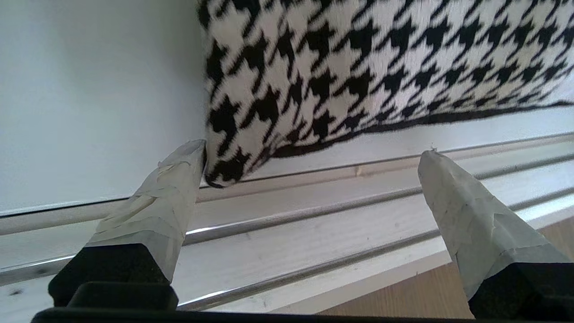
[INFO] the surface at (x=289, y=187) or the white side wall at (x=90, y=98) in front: white side wall at (x=90, y=98)
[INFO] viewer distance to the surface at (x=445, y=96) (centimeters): 16.2
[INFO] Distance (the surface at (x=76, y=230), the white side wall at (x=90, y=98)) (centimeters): 7.5
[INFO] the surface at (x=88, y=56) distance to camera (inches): 6.5
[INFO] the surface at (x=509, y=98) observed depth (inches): 7.2
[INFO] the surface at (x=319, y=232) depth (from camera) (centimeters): 22.2
